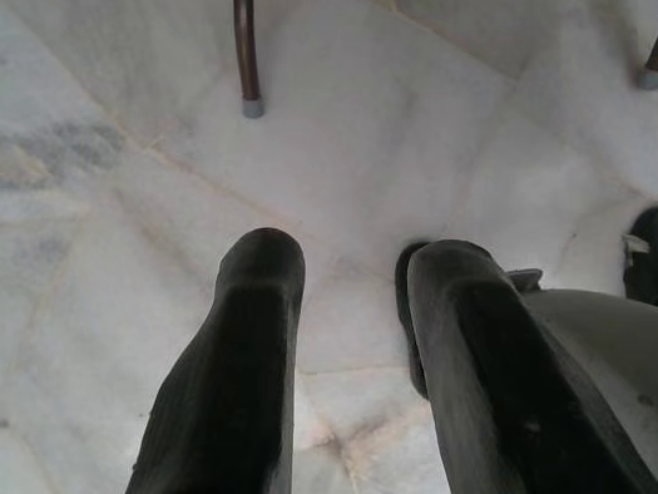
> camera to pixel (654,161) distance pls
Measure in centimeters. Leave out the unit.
59
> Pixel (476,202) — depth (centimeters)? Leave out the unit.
60
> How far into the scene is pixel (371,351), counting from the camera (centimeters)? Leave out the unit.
63
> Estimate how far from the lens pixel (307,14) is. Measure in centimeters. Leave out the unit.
59
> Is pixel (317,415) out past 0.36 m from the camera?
yes
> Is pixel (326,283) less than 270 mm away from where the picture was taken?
no
